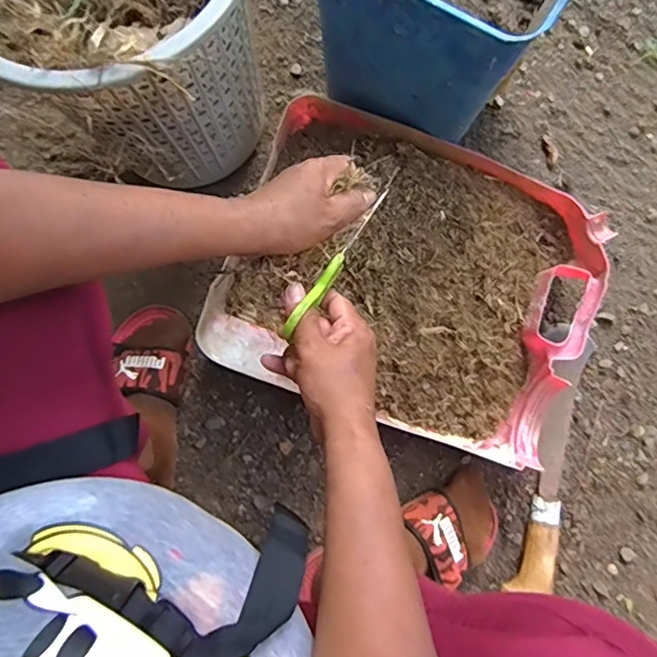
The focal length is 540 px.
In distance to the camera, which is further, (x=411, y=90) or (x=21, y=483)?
(x=411, y=90)

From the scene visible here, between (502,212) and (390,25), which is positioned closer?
(390,25)

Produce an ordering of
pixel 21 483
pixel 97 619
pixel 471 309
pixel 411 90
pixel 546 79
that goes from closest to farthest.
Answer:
pixel 97 619 < pixel 21 483 < pixel 411 90 < pixel 471 309 < pixel 546 79

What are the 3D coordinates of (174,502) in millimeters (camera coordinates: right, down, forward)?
(-102, 115, 371)

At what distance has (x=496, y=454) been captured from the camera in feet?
2.154

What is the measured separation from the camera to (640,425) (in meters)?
0.715

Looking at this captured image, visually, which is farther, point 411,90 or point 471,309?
point 471,309

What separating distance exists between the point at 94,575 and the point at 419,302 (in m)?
0.440

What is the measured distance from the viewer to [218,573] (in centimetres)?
33.9

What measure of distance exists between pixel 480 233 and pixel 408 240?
91mm

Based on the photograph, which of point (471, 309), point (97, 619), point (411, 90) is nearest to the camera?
point (97, 619)

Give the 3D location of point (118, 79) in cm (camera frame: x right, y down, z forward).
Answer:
(-17.8, -21.2, 46.0)

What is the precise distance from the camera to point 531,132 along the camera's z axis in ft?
2.523

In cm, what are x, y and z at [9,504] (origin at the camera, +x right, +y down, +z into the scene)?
(-19.6, 10.8, 34.6)

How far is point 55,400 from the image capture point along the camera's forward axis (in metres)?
0.402

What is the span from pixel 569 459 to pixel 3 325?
0.647 meters

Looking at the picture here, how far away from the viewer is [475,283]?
25.73 inches

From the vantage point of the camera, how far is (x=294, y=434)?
2.303 ft

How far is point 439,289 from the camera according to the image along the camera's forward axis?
64.4 centimetres

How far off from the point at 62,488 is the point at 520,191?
595 mm

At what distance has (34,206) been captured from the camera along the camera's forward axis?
0.993ft

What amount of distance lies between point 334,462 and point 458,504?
1.069 ft

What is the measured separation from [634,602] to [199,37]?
807 millimetres
